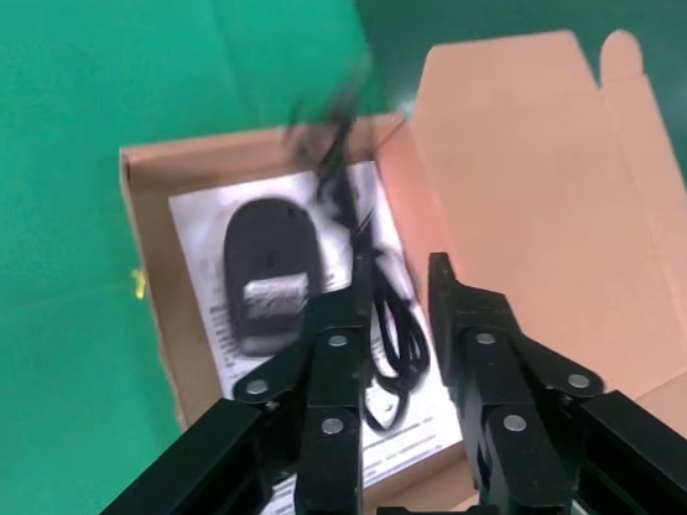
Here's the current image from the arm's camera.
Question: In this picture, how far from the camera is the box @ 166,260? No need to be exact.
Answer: 323 mm

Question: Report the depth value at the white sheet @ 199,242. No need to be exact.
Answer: 335 mm

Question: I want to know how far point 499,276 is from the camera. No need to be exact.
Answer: 335 mm

